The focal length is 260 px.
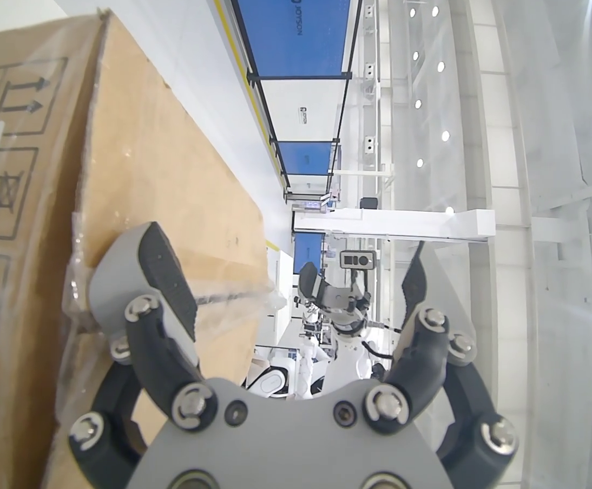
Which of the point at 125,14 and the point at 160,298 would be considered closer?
the point at 160,298

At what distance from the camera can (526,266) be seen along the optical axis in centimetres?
461.9

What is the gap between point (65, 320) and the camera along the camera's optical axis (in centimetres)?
8.6

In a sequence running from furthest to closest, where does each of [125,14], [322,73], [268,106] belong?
[268,106] > [322,73] > [125,14]

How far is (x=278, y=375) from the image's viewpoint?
1874 millimetres

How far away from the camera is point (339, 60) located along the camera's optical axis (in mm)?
2525

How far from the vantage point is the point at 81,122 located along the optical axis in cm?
8.7

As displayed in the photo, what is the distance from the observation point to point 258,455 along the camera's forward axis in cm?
5.7

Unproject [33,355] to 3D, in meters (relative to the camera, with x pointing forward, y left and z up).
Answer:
(0.078, 0.085, -0.036)

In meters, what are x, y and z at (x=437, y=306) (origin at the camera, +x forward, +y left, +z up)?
(0.085, -0.046, -0.020)

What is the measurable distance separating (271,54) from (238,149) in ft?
3.314

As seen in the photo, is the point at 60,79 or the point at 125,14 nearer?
the point at 60,79

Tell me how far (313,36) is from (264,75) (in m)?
0.731

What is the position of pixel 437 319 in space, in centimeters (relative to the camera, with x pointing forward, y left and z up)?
(7.9, -4.2, -2.2)

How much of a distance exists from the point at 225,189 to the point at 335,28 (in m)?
2.730

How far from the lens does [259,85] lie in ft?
9.680

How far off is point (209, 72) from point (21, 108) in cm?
225.5

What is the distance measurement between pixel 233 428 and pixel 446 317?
67 mm

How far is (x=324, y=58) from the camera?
250.0 cm

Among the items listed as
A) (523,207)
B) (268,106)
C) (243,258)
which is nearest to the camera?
(243,258)

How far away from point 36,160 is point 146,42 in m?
1.602

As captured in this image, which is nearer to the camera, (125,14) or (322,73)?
(125,14)

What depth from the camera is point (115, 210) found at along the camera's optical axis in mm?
101
